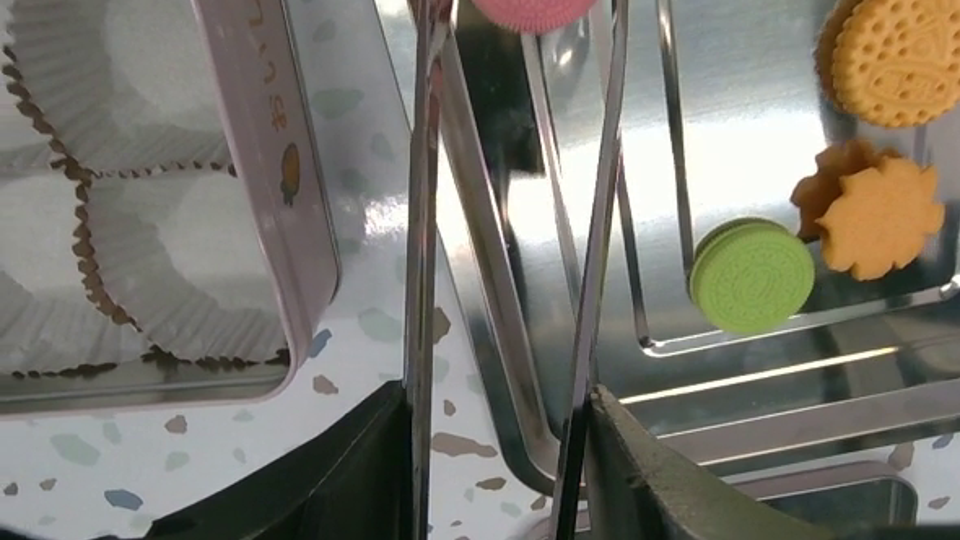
A vertical line sweeps across the photo from right to left. Which does it reach last, the paper cup at [171, 254] or the orange cookie at [881, 225]?
The paper cup
Turn this picture upside down. Is the orange cookie at [881, 225] then on the left or right of the paper cup at [171, 254]?
Left
